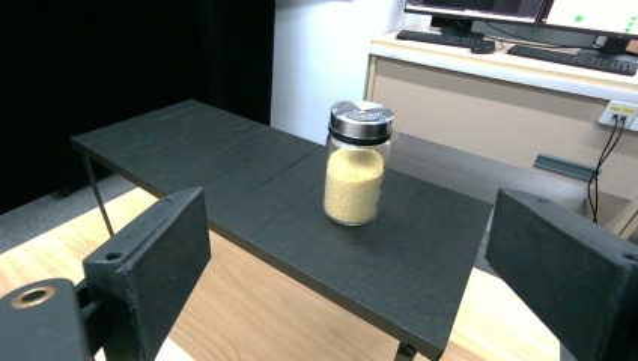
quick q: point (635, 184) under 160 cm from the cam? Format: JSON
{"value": true}
